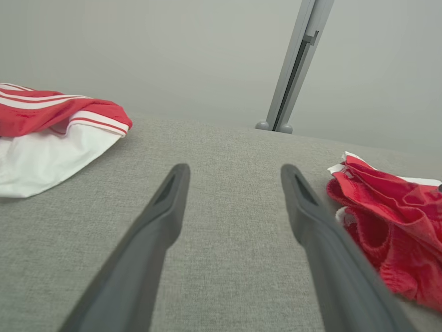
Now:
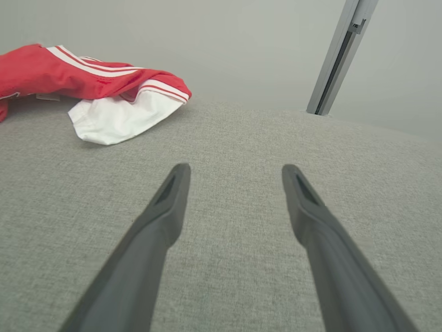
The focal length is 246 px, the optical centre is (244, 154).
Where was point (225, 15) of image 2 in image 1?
[176, 26]
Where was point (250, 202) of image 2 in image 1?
[194, 257]
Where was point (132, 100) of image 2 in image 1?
[63, 133]
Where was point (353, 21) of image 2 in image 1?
[306, 33]
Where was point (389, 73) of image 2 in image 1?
[344, 82]
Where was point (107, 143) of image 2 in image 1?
[26, 196]
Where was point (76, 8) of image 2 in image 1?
[7, 19]
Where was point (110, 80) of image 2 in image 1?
[34, 113]
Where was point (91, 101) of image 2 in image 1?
[11, 139]
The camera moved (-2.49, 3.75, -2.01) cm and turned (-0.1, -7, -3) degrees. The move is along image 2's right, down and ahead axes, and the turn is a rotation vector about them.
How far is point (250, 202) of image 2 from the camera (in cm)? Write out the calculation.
Match in image 1: (194, 257)
Lens distortion: small
With the camera's turn undone = (194, 257) rotated by (0.1, 7, 3) degrees = (220, 253)
Parallax in y = 253 - 202 = 51 px
Pixels from centre = 253 - 154 = 99 px
Depth = (focal length * move down - pixels from centre * move ahead) / parallax = (246 * 3.75 - 99 * (-2.01)) / 51 = (922.5 - (-198.99)) / 51 = 1121.49 / 51 = 22.0 cm
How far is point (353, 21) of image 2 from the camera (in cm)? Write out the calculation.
Match in image 1: (306, 33)
Lens distortion: small
With the camera's turn undone = (306, 33) rotated by (0.1, 7, 3) degrees = (346, 32)
Parallax in y = 32 - 21 = 11 px
Pixels from centre = 32 - 154 = -122 px
Depth = (focal length * move down - pixels from centre * move ahead) / parallax = (246 * 3.75 - (-122) * (-2.01)) / 11 = (922.5 - 245.22) / 11 = 677.28 / 11 = 61.6 cm
